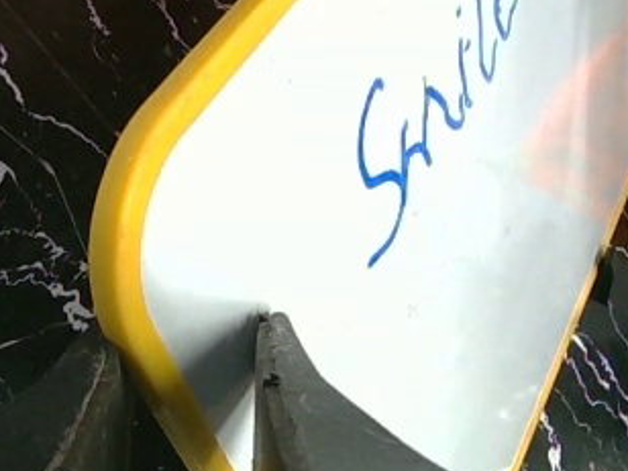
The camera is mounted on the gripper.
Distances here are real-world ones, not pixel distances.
Straight-line distance, the spot at 423,17 to the spot at 17,80: 0.166 m.
Between the spot at 327,361 and the spot at 172,333, the distance is 0.059 m.
Looking at the spot at 121,447 and the spot at 423,17, what sits nearer the lens is the spot at 121,447.
The spot at 398,219 lies at a distance from the spot at 5,388 of about 0.146 m.
The depth of the spot at 398,219 is 0.193 m.
The estimated depth of the spot at 17,80 from the camera is 0.281 m.
Checking the spot at 327,361 against the spot at 5,388, the one with less depth is the spot at 327,361.
